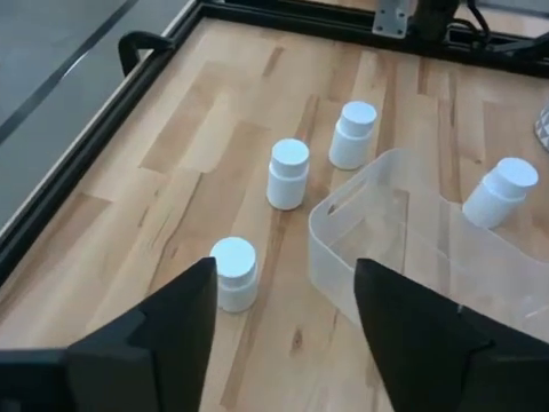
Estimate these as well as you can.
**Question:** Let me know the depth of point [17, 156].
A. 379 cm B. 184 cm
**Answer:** B

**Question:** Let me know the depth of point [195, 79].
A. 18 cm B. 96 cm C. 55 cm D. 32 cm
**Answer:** C

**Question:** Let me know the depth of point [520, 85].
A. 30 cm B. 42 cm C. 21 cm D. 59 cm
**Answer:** D

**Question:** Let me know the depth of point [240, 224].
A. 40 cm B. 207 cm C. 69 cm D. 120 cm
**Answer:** A

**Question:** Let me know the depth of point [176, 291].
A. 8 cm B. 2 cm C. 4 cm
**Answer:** A

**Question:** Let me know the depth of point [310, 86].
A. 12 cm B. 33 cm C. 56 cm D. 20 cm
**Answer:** C

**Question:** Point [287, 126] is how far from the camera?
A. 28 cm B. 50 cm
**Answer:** B

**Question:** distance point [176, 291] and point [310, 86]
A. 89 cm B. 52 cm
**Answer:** B

